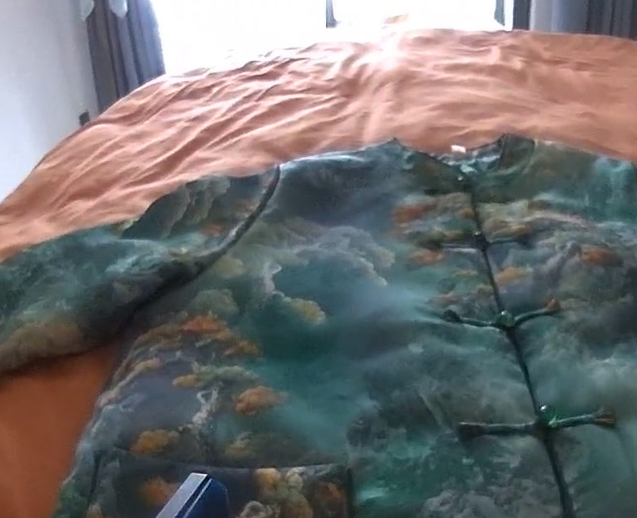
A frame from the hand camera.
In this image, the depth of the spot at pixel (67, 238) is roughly 45 centimeters.
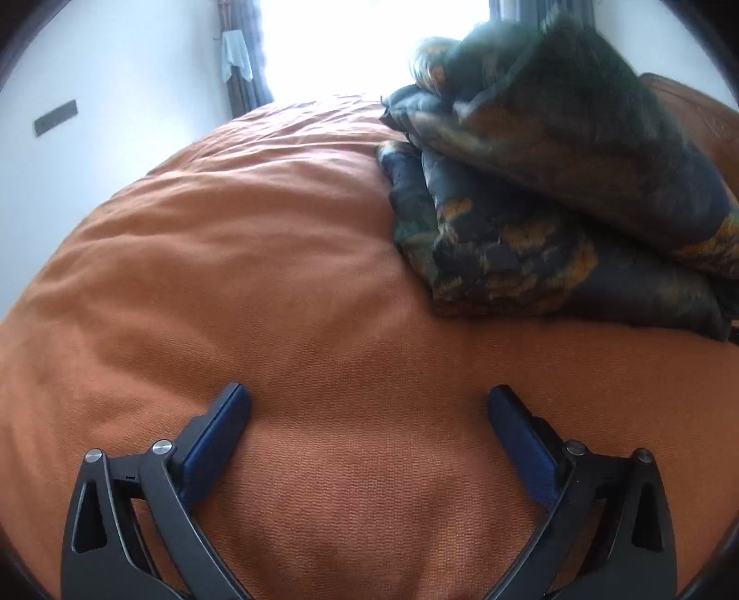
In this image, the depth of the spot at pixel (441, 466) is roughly 8 centimeters.
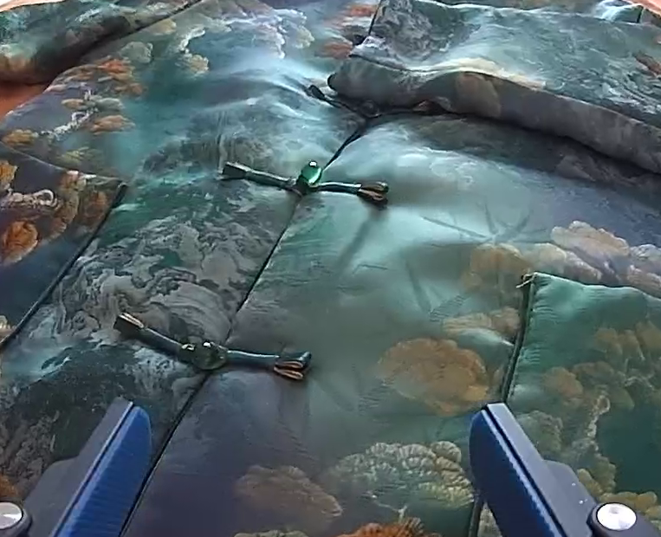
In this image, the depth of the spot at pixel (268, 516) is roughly 15 centimeters.
